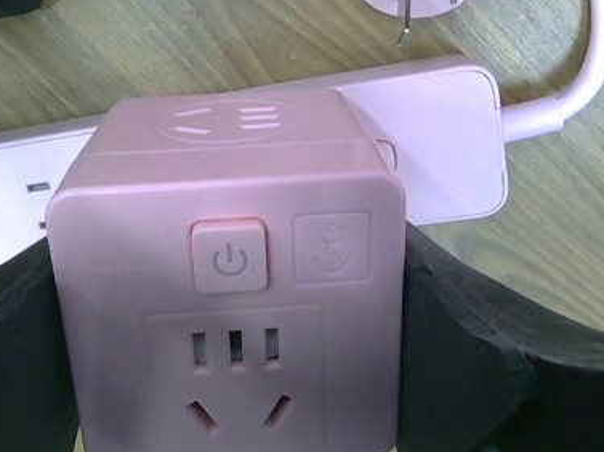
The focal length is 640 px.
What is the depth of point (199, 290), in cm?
10.4
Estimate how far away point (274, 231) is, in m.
0.10
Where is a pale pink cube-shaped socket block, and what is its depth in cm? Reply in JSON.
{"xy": [226, 281], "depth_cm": 10.3}
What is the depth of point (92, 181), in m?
0.10
